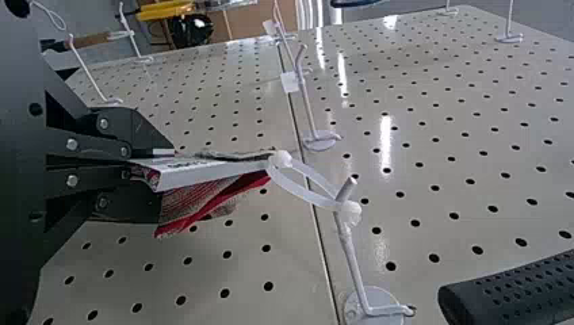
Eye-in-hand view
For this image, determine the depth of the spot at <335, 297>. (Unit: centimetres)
About 18.3 centimetres
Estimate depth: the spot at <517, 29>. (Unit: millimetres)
About 465 millimetres
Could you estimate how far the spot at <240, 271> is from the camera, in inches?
About 8.0 inches
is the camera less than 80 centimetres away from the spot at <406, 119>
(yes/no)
Yes
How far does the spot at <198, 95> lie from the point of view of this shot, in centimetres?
About 42.8 centimetres
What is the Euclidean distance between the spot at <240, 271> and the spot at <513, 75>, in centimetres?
About 38.9 centimetres
